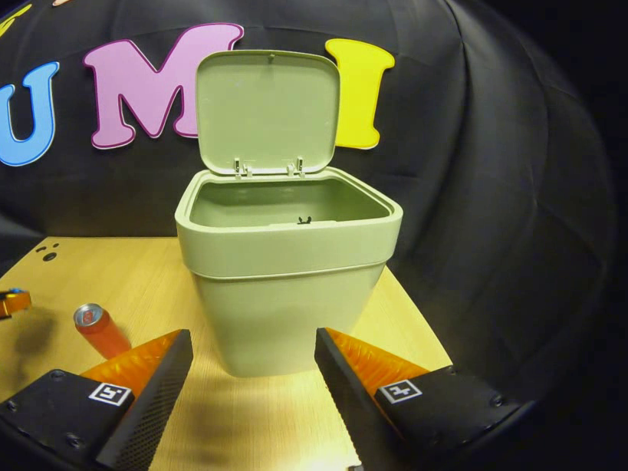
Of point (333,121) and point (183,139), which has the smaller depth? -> The closer one is point (333,121).
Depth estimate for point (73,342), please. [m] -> Looks like 0.243 m.
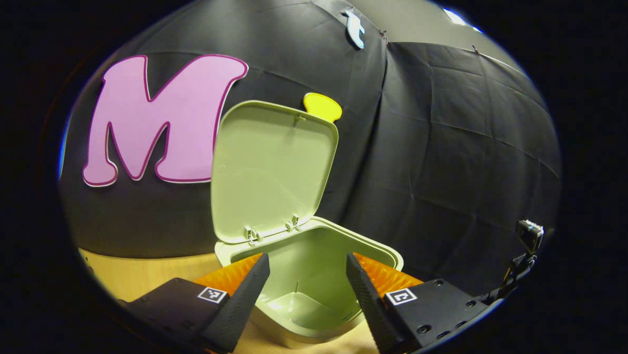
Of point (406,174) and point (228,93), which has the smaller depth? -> The closer one is point (228,93).
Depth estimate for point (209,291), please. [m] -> Looks like 0.058 m.
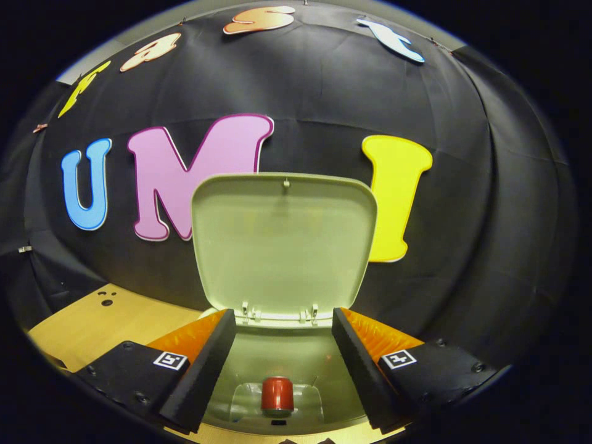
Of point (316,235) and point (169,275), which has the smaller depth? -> The closer one is point (316,235).
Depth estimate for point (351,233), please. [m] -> Looks like 0.194 m.
